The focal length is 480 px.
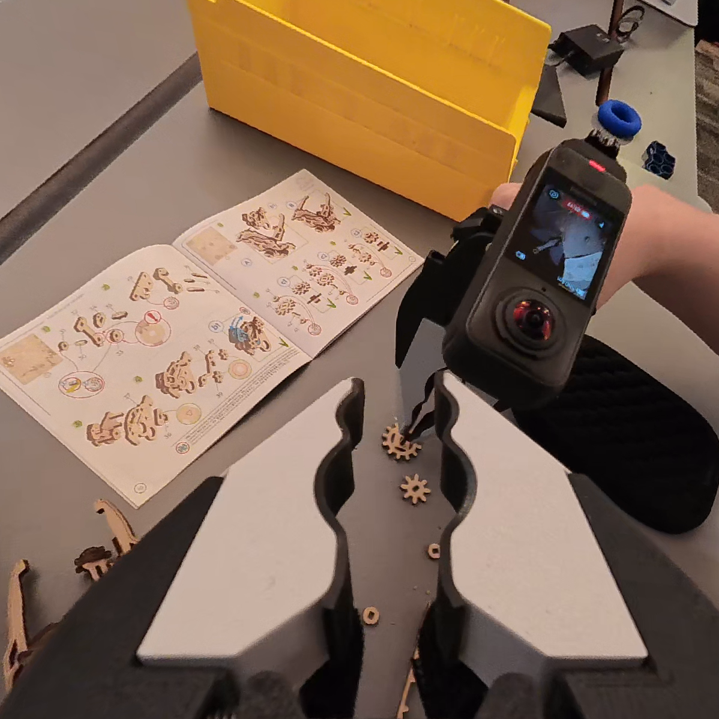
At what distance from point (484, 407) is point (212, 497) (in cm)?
6.3

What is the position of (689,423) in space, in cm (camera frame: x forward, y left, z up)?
(38.2, -28.1, -5.7)

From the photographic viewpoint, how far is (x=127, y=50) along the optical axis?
0.520 m

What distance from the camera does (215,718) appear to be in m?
0.057

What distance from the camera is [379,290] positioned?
0.416 meters

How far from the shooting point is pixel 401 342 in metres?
0.276

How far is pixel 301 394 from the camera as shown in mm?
350

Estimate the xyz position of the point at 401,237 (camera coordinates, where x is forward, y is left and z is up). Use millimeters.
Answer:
(460, -41, 105)

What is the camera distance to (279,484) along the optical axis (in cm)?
9.2

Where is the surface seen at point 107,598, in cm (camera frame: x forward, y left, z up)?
(7.1, 3.7, -3.6)

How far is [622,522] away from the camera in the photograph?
77 millimetres

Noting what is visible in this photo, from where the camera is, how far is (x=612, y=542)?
73 mm

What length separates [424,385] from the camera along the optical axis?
286 mm
